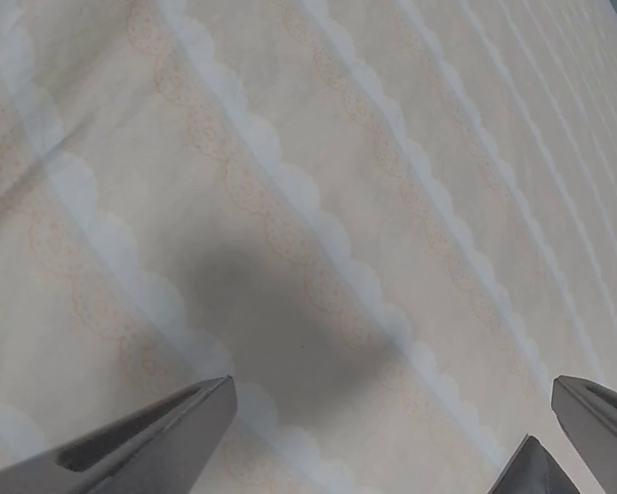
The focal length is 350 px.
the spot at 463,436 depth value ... 188 millimeters
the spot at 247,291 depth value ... 149 millimeters
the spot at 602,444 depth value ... 58 millimeters
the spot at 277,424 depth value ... 147 millimeters
